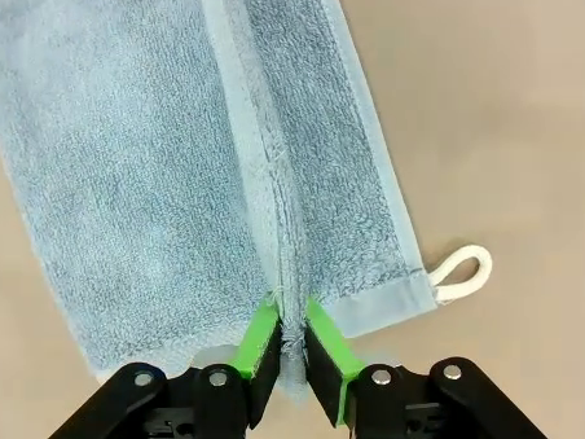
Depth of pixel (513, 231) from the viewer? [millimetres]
roughly 199mm
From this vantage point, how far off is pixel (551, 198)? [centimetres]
roughly 19.5cm
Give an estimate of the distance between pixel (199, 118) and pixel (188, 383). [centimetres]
roughly 11.9cm
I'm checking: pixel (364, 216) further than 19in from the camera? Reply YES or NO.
NO
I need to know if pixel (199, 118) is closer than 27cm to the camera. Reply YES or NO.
YES
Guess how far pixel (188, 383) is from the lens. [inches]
roughly 4.1in
